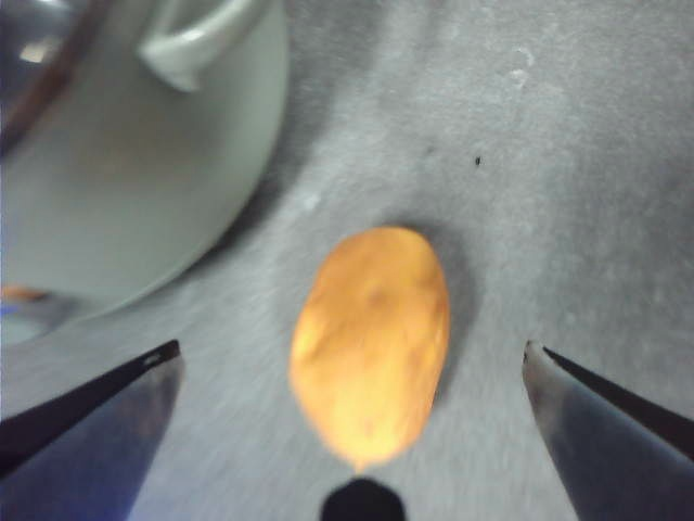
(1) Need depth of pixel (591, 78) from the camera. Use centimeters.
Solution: 23.8
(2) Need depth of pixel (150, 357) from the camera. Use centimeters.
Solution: 11.5
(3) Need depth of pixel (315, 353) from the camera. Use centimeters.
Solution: 18.4
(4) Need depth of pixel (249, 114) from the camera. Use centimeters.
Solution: 21.0
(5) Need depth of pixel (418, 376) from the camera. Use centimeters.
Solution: 17.9
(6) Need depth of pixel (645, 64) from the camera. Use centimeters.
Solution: 23.4
